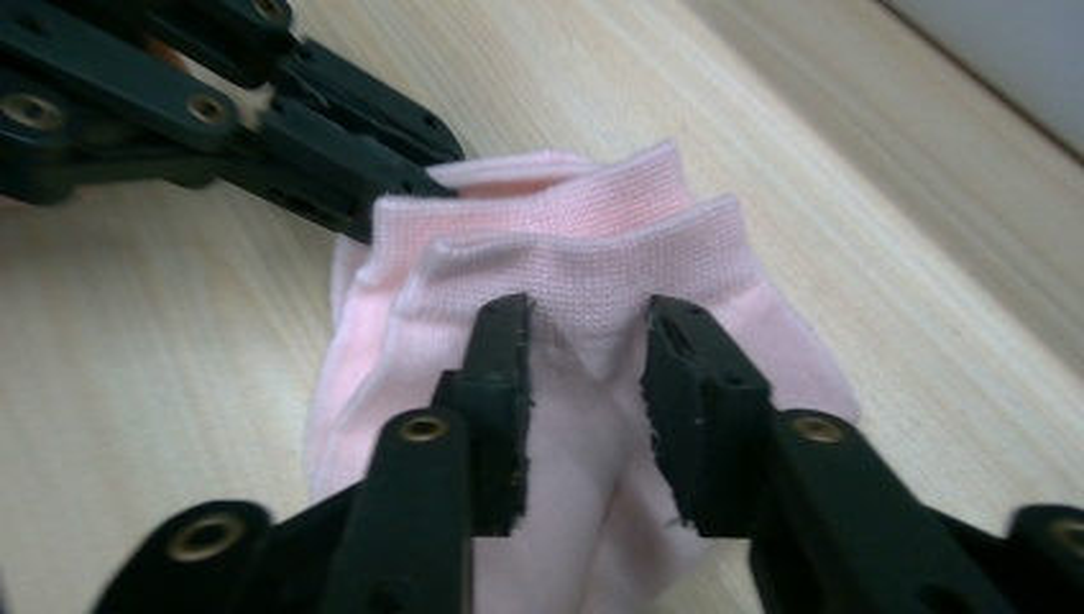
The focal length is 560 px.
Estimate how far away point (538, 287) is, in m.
0.094
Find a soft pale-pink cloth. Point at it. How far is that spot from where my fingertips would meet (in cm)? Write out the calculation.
Where the fingertips would meet: pixel (585, 339), depth ≈ 11.2 cm
Soft pale-pink cloth: pixel (576, 234), depth ≈ 9.9 cm
Forward = object depth − fingertip depth = 9.9 − 11.2 = -1.3 cm
Right of the fingertips ≈ -0.3 cm
Down from the fingertips ≈ -1.9 cm
Total distance = √(forward² + right² + down²) = √((-1.3)² + (-0.3)² + (-1.9)²) = 2.3 cm
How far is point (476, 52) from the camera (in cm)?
15.5
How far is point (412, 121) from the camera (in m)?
0.118
